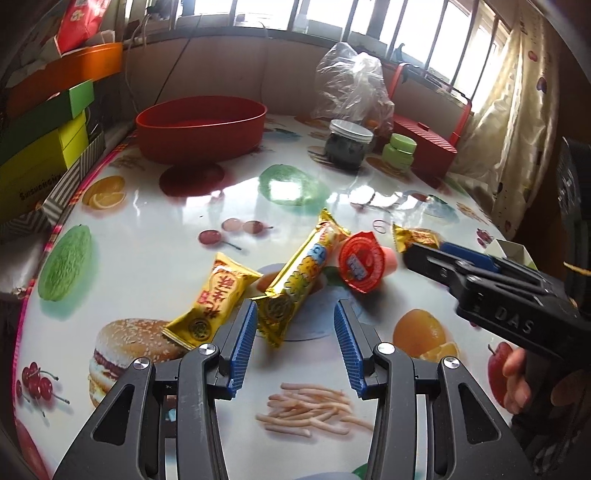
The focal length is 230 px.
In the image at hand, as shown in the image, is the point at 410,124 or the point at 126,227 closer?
the point at 126,227

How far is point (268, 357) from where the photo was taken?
136 millimetres

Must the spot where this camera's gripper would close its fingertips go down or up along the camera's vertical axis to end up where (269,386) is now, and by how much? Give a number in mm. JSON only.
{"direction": "down", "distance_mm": 52}

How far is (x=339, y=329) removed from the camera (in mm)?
106

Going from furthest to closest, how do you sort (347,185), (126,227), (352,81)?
(352,81) → (347,185) → (126,227)

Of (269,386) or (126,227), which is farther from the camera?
(126,227)

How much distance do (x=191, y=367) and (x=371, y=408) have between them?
4.91 inches

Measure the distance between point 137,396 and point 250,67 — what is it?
22.76 inches

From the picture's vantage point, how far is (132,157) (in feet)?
0.855

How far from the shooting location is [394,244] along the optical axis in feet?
0.766

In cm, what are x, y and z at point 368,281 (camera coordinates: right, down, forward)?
(5.7, 2.5, 16.5)

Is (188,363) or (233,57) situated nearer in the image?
(188,363)

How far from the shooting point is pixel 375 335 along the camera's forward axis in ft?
0.287

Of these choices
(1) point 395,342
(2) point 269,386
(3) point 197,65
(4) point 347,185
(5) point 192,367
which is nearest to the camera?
(5) point 192,367

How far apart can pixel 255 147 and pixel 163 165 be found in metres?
0.143

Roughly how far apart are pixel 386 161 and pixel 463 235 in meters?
0.195

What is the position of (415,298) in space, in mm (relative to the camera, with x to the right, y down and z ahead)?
(115, 47, 189)

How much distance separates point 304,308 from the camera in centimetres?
16.5

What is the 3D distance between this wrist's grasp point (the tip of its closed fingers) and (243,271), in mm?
48

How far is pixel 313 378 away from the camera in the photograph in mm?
131

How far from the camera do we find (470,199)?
16.08 inches

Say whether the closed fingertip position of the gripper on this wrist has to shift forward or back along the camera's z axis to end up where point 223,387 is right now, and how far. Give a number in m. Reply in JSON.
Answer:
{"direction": "back", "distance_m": 0.066}

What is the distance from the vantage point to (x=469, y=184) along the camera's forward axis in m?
0.574

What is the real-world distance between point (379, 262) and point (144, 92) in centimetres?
59.3

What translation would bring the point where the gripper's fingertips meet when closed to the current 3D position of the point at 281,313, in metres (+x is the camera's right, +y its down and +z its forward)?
(-0.008, 0.007, 0.010)

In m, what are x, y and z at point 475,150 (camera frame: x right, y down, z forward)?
(0.671, -0.360, 0.574)

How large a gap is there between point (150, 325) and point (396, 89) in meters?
0.713
